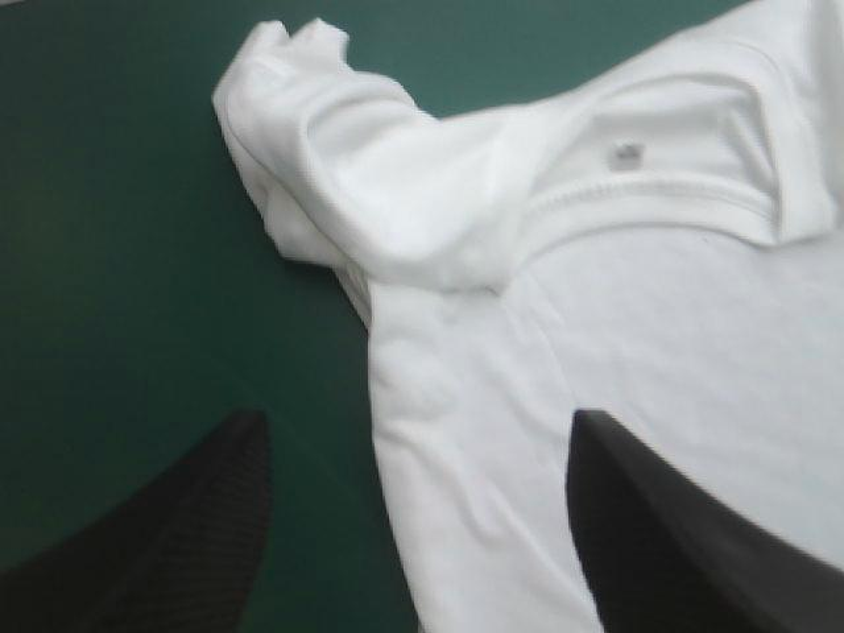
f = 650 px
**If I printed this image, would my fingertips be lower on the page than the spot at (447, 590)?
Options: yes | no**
no

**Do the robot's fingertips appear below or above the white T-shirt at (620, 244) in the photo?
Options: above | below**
below

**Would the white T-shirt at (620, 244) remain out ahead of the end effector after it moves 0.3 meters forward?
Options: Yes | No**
No

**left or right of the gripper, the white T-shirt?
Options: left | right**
right

